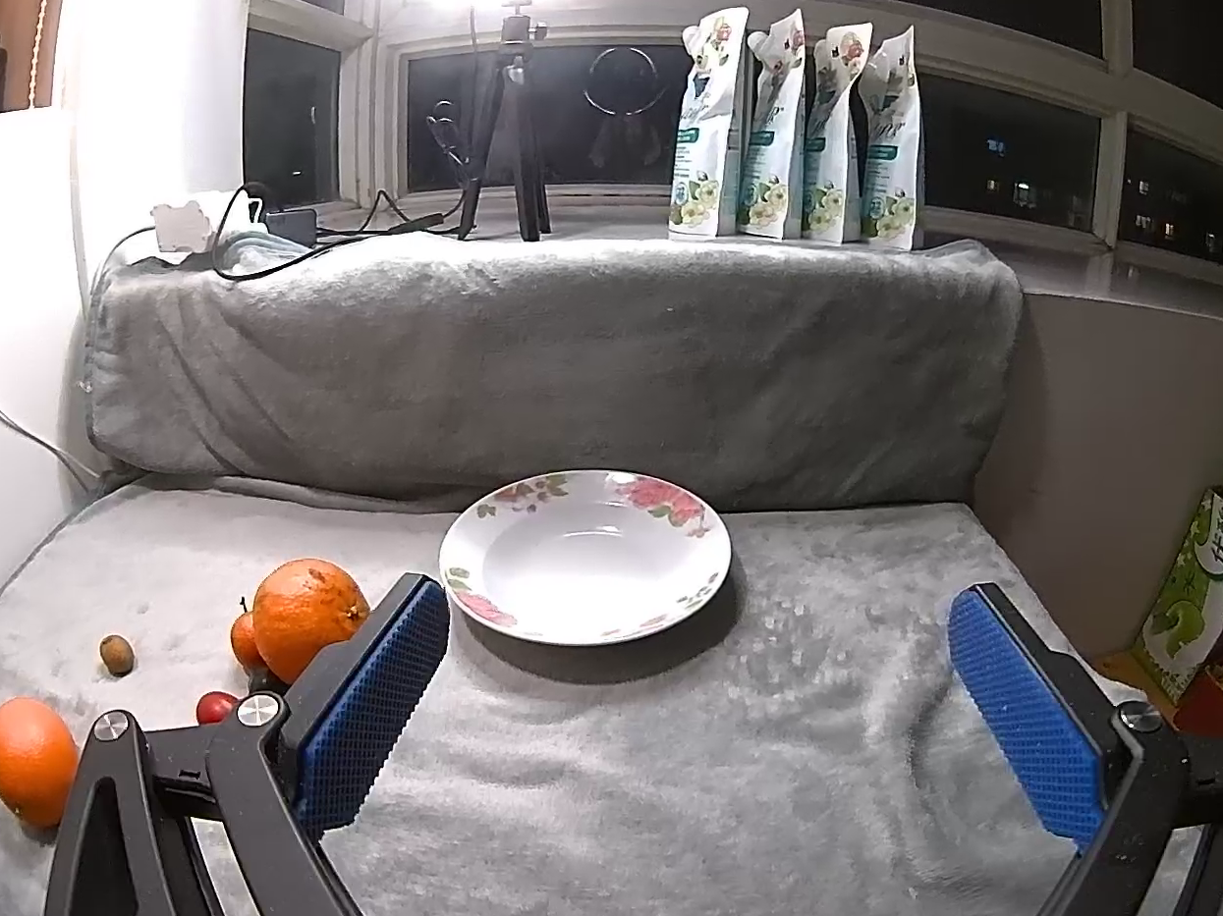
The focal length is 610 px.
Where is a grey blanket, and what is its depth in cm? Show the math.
Location: (752, 374)
Endpoints: (551, 469), (556, 238)
Apparent span = √((556 - 551)² + (469 - 238)²) = 231 px
True span ≈ 16.5 cm
Distance from the camera = focal length · true span / apparent span = 610 · 16.5 / 231 = 43.6 cm
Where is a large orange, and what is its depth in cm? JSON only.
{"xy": [310, 605], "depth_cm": 25.0}
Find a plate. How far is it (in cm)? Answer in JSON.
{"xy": [579, 556], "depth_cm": 39.2}
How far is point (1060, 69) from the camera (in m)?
0.984
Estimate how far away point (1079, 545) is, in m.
0.517
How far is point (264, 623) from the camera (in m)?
0.236
